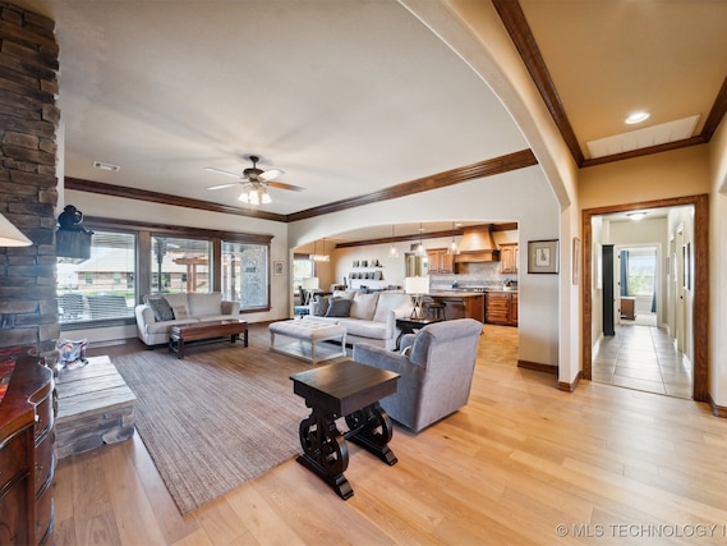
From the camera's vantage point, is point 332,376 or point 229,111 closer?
point 332,376

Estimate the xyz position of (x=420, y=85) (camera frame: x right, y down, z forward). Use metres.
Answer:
(0.49, -1.56, 2.60)

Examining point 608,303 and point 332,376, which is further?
point 608,303

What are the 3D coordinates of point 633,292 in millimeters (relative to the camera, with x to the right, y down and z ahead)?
(8870, 628, 9847)

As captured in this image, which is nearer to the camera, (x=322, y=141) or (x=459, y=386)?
(x=459, y=386)

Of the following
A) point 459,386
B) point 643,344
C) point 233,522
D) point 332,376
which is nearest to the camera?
point 233,522

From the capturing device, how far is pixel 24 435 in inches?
44.5

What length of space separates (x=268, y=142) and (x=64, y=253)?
225 centimetres

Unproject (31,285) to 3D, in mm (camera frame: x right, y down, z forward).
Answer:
(-1973, 76, 2005)

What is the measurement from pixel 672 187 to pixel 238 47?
431cm

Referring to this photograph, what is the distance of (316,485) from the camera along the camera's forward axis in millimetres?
2004

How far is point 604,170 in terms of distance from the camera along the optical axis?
11.8 feet

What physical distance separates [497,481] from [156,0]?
11.8 ft

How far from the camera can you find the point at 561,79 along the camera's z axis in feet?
7.60

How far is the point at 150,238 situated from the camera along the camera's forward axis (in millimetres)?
6349

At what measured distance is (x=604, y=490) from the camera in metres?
1.84

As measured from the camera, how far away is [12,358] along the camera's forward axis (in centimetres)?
175

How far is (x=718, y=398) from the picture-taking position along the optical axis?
2.71m

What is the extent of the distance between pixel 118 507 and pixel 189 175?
464 centimetres

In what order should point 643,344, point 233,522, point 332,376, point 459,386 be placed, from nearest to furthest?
1. point 233,522
2. point 332,376
3. point 459,386
4. point 643,344

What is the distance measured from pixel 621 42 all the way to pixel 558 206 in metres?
1.97

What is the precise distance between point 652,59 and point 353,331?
14.5ft

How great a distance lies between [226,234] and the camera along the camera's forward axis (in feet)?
24.2
